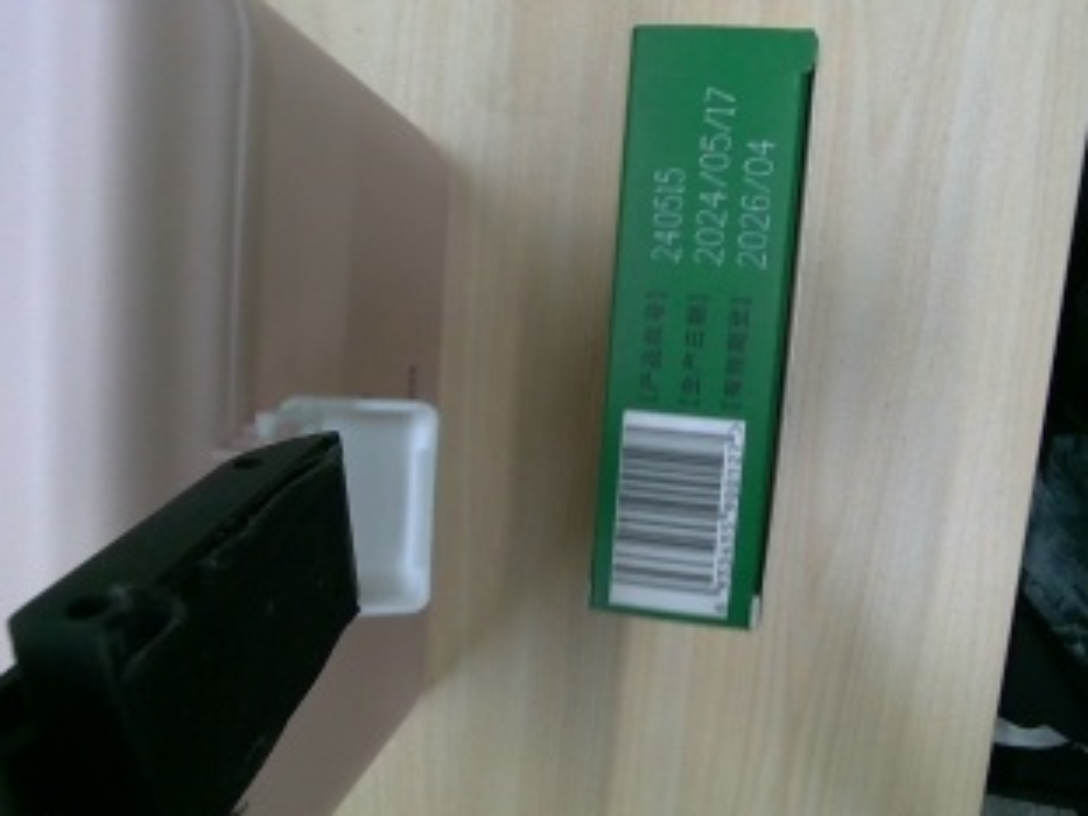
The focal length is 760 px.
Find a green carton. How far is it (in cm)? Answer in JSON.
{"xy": [708, 334], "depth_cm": 11.8}
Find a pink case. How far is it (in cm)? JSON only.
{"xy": [92, 264], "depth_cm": 12.1}
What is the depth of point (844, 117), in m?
0.249
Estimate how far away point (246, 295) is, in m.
0.144
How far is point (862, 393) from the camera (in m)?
0.257
